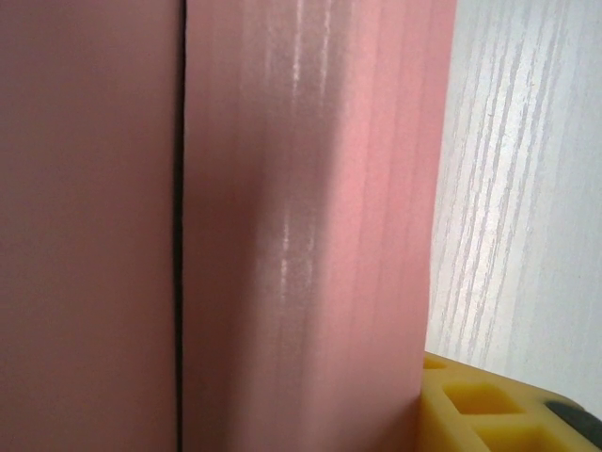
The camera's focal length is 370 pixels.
Please tell me the depth of point (309, 432) as seen from the camera. Answer in cm. Number only. 5.9
Who's farther from the camera here, point (480, 296) or point (427, 414)? point (480, 296)
What distance separates point (547, 112) from the camera (cm)? Number only. 14.8
